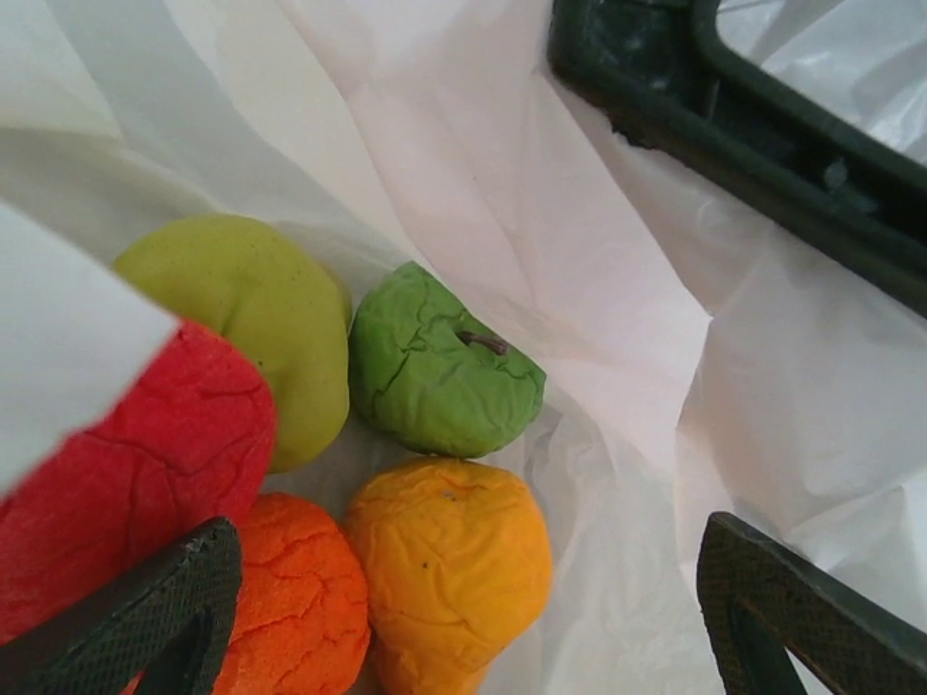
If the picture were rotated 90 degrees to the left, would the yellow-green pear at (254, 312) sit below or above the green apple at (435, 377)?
below
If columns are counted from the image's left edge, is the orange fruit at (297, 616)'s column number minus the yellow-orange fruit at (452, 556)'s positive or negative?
negative
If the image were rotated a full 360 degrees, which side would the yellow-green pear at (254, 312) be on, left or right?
left
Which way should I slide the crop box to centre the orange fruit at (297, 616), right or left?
left
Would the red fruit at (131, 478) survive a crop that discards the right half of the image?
yes
